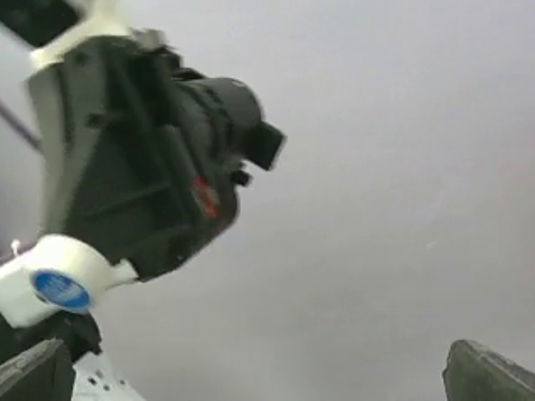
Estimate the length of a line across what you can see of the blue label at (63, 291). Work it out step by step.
Real span ≈ 2.3 cm
Edges: (35, 277), (91, 305)
Apparent span = √((91 − 35)² + (305 − 277)²) = 63 px
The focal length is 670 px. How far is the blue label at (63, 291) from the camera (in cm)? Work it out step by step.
Distance from the camera = focal length × real span ÷ apparent span = 670 × 2.3 ÷ 63 = 24.5 cm
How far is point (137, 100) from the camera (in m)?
0.313
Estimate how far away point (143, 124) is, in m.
0.311
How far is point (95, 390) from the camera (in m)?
0.593
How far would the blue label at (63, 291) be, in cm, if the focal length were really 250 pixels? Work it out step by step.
Distance from the camera = focal length × real span ÷ apparent span = 250 × 2.3 ÷ 63 = 9.1 cm
